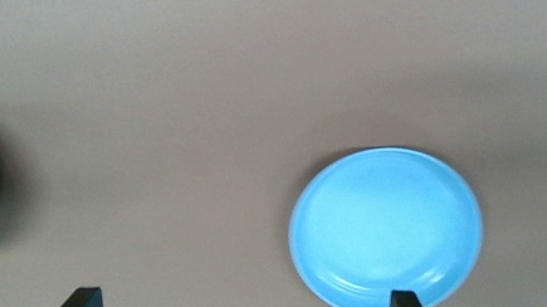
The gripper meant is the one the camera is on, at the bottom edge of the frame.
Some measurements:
1. Left or right: which way must the jaws travel to line up with the blue plate @ column 387, row 219?
right
2. Looking down the gripper's axis, how far ahead of the tips is the blue plate @ column 387, row 219 in cm?
approx. 35.2 centimeters
